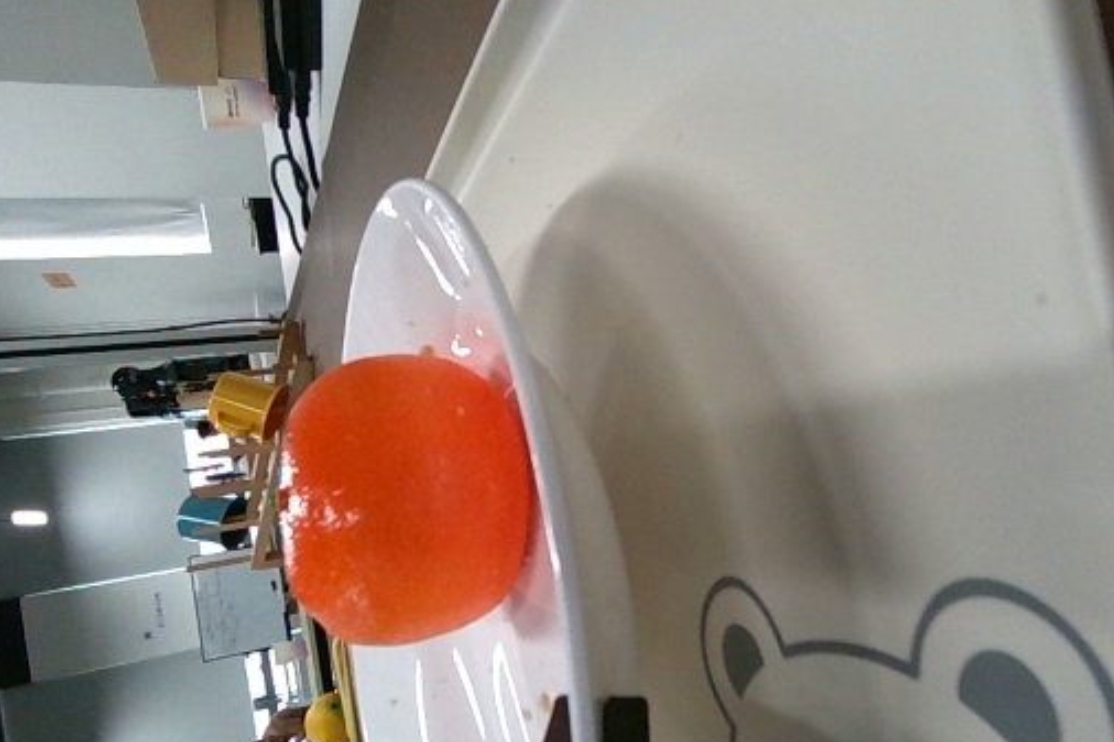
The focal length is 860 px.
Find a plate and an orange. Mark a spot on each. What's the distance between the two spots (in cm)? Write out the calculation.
Plate: pixel (454, 705), depth ≈ 27.1 cm
Orange: pixel (406, 467), depth ≈ 19.4 cm
Gap in the image plane ≈ 7.9 cm
Depth gap = 27.1 - 19.4 = 7.7 cm
Total distance = sqrt(gap in the image plane^2 + depth gap^2) = sqrt(7.9^2 + 7.7^2) = 11.0 cm
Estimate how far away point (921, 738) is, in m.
0.129
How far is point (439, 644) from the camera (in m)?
0.272
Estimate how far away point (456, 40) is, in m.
0.310
